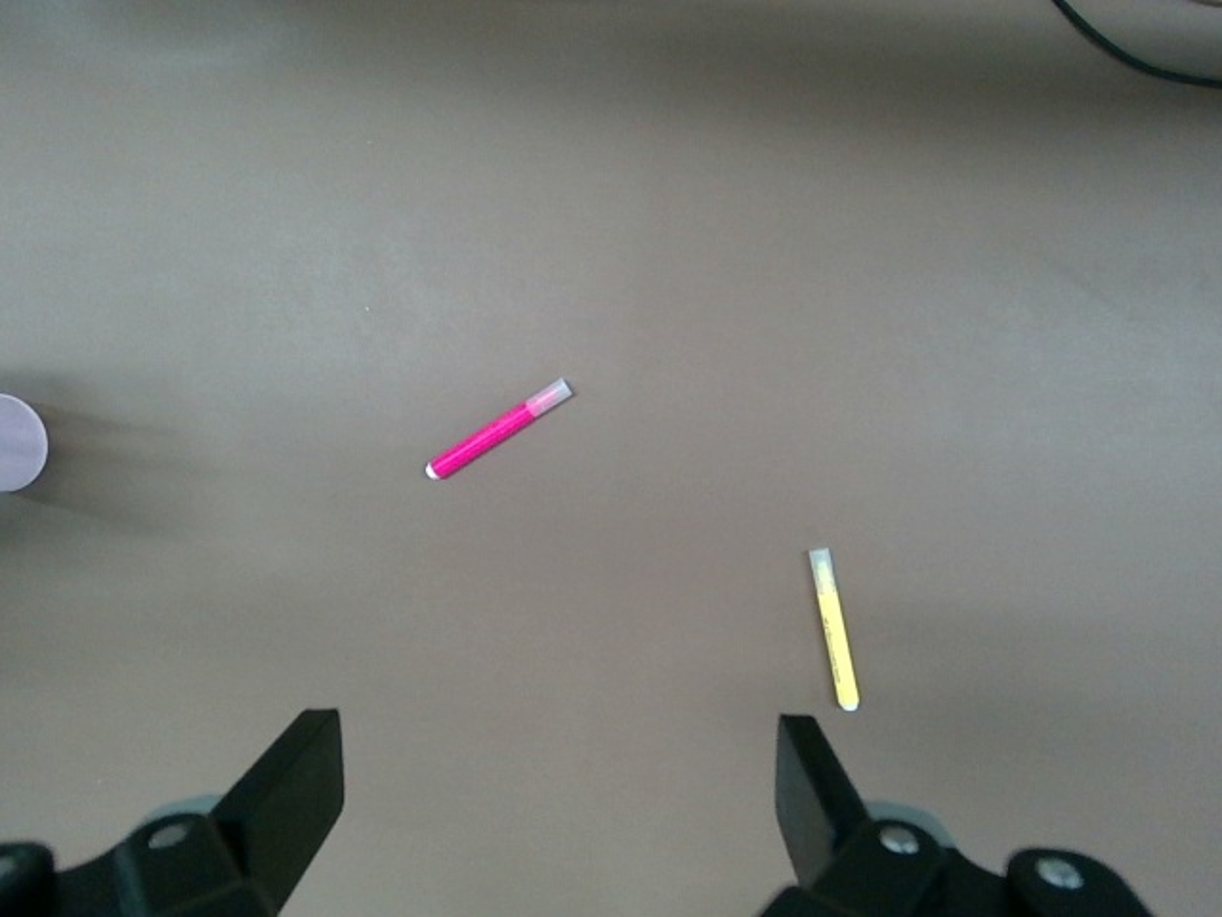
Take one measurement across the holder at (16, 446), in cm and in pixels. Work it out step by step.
Real size ≈ 7.0 cm
Edges: (24, 404), (24, 488)
Apparent size = 488 − 404 = 84 px
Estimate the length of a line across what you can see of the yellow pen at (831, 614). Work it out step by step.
Real size ≈ 13.5 cm
Edges: (819, 549), (849, 710)
Apparent size = √((849 − 819)² + (710 − 549)²) = 164 px
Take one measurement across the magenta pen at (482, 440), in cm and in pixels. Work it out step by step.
Real size ≈ 13.5 cm
Edges: (428, 476), (567, 386)
Apparent size = √((567 − 428)² + (476 − 386)²) = 166 px
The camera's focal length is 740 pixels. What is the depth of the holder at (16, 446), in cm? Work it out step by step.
Depth = focal length × real size ÷ apparent size = 740 × 7.0 ÷ 84 = 61.7 cm
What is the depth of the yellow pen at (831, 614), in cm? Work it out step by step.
Depth = focal length × real size ÷ apparent size = 740 × 13.5 ÷ 164 = 60.9 cm
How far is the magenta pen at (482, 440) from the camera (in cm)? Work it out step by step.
Depth = focal length × real size ÷ apparent size = 740 × 13.5 ÷ 166 = 60.2 cm
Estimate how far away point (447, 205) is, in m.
0.599
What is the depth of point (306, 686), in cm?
62.1
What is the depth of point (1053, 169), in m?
0.576
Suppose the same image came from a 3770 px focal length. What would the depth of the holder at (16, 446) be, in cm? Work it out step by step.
Depth = focal length × real size ÷ apparent size = 3770 × 7.0 ÷ 84 = 314.2 cm
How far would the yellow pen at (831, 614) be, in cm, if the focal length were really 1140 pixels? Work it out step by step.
Depth = focal length × real size ÷ apparent size = 1140 × 13.5 ÷ 164 = 93.8 cm
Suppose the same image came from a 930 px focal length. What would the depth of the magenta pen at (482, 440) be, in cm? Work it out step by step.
Depth = focal length × real size ÷ apparent size = 930 × 13.5 ÷ 166 = 75.6 cm
